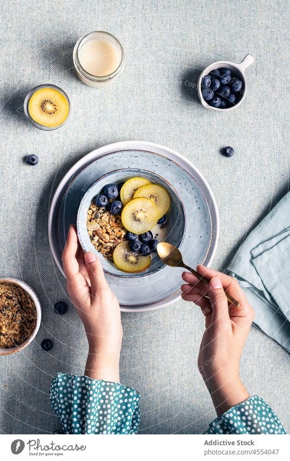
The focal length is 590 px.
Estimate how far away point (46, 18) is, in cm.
80.2
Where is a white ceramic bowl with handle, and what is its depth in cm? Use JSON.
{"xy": [235, 72], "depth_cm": 80.2}
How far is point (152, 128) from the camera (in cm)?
80.9
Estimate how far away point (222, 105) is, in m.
0.796
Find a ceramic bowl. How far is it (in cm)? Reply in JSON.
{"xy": [171, 217], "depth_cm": 78.5}
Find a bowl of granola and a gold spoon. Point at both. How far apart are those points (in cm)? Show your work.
Bowl of granola: at (130, 220), depth ≈ 76.4 cm
Gold spoon: at (177, 261), depth ≈ 76.5 cm
Offset in the image plane ≈ 8.0 cm
Depth offset = 76.5 − 76.4 = 0.1 cm
Straight-line distance = √(offset in the image plane² + depth offset²) = √(8.0² + 0.1²) = 8.0 cm
